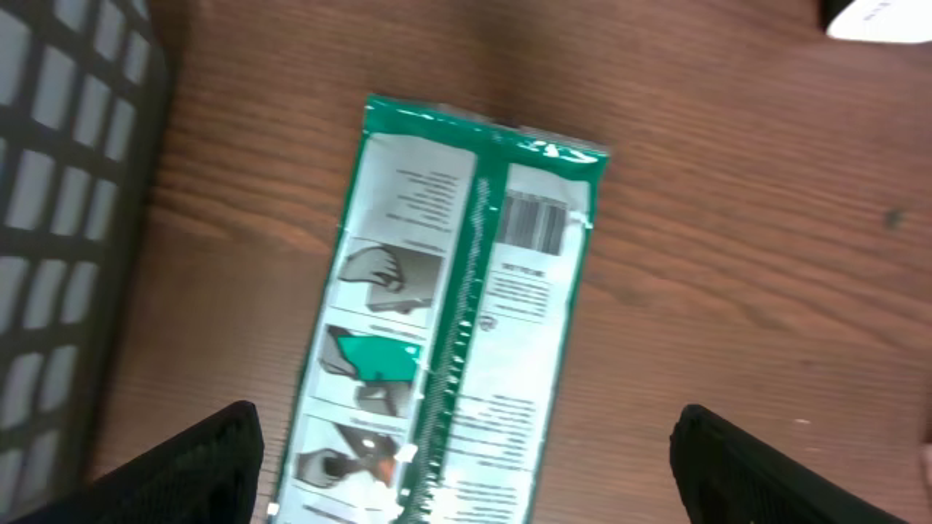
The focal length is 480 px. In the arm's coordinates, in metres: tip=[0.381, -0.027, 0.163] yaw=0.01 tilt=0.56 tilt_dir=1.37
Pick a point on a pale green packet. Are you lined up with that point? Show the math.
Pale green packet: at (431, 371)
Where the gripper would land: (428, 353)
Error right in the picture ≈ 0.002 m
Error up in the picture ≈ -0.009 m
Picture right, in the arm's axes = (cos(yaw), sin(yaw)) = (cos(0.01), sin(0.01)) = (1.000, 0.010)
Picture up, in the arm's axes = (-sin(yaw), cos(yaw)) = (-0.010, 1.000)
Move = error right · picture right + error up · picture up = 0.002 · (1.000, 0.010) + (-0.009) · (-0.010, 1.000) = (0.002, -0.009) m
Target = tip + move = (0.381, -0.027) + (0.002, -0.009) = (0.383, -0.036) m
Distance to move = √(0.002² + (-0.009)²) = 0.009 m
Lined up (within 0.02 m)? 0.009 < 0.02, so yes
